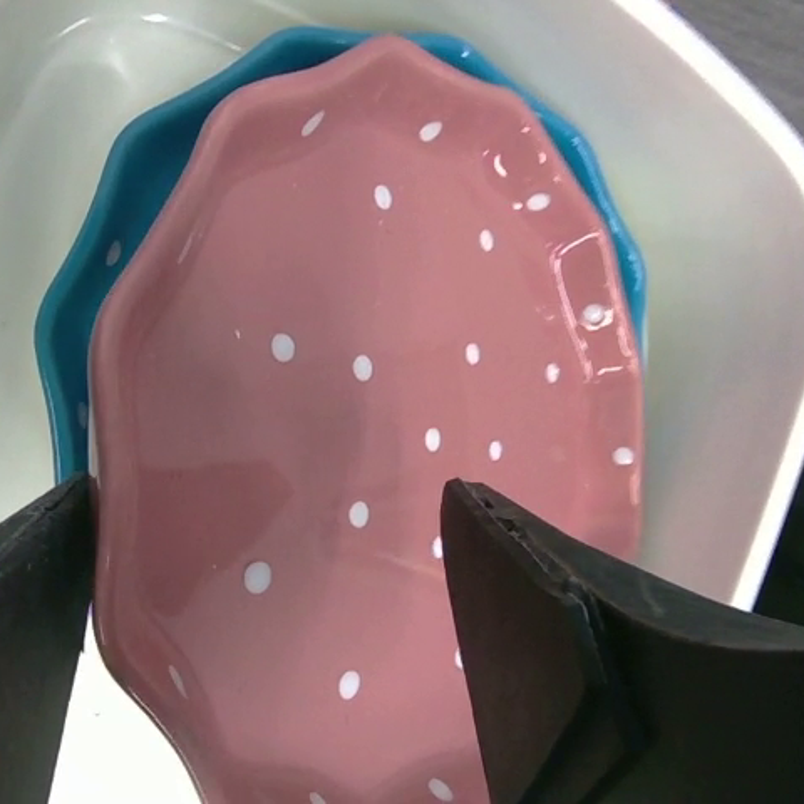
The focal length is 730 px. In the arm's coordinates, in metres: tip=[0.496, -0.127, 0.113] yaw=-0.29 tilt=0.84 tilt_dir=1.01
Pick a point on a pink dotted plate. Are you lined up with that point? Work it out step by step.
Pink dotted plate: at (334, 200)
Where the gripper would land if lowered vertically: (268, 484)
Gap right in the picture ≈ 0.018 m
Gap up in the picture ≈ 0.064 m
Picture right, in the arm's axes = (cos(yaw), sin(yaw)) = (cos(-0.29), sin(-0.29)) = (0.958, -0.286)
Picture up, in the arm's axes = (-sin(yaw), cos(yaw)) = (0.286, 0.958)
Move = gap right · picture right + gap up · picture up = 0.018 · (0.958, -0.286) + 0.064 · (0.286, 0.958) = (0.036, 0.056) m
Target = tip + move = (0.496, -0.127) + (0.036, 0.056) = (0.532, -0.071) m
Distance to move = √(0.036² + 0.056²) = 0.067 m
Lined up (within 0.02 m)? 0.067 ≥ 0.02, so no
